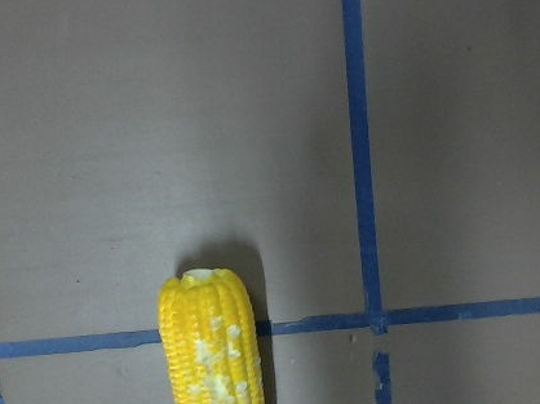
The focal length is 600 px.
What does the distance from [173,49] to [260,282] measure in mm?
143

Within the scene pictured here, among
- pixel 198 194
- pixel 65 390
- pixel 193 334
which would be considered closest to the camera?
pixel 193 334

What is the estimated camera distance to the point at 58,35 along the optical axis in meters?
0.336

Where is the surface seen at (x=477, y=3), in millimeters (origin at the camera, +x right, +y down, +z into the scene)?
(112, -108, 323)

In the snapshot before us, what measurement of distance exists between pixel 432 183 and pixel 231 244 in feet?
0.403

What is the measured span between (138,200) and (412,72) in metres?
0.172

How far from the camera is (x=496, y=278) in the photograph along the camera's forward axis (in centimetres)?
35.4

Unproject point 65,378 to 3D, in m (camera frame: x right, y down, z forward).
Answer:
(-0.128, 0.111, 0.380)

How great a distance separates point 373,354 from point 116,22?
0.804 feet

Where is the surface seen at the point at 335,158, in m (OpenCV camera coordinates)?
(0.038, -0.025, 0.344)

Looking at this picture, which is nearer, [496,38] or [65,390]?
[496,38]

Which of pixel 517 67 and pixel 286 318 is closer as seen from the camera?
pixel 517 67

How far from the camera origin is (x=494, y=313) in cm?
35.9

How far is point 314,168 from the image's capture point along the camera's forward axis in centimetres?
34.6

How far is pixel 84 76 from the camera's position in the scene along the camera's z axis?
340 mm

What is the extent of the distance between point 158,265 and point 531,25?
252 mm

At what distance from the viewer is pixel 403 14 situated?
0.326m

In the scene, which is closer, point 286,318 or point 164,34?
point 164,34

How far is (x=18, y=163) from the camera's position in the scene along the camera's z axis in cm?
35.2

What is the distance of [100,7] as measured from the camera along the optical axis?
33.2 cm

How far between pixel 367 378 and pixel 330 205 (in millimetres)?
115

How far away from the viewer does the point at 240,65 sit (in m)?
0.335

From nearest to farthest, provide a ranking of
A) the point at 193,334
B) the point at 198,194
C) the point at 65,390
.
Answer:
the point at 193,334 → the point at 198,194 → the point at 65,390
